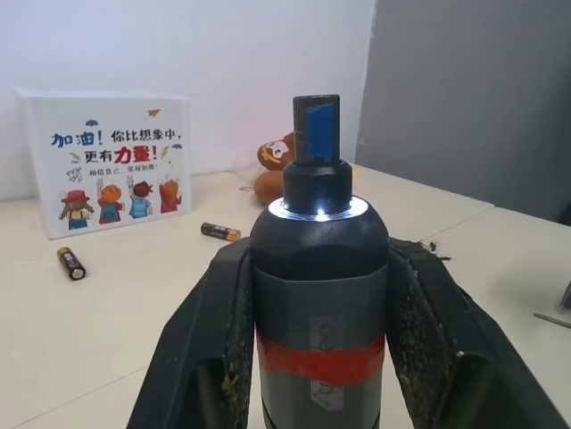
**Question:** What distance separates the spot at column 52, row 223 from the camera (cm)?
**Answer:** The camera is 38.2 cm from the spot at column 52, row 223.

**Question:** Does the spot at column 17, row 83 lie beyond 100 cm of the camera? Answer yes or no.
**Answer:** no

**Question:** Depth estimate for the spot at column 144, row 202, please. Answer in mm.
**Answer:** Roughly 438 mm.

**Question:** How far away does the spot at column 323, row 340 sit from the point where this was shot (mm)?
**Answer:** Close to 78 mm.

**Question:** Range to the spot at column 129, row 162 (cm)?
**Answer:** Estimated at 41.1 cm.

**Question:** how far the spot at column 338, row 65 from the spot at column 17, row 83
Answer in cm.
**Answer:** Close to 61.4 cm.

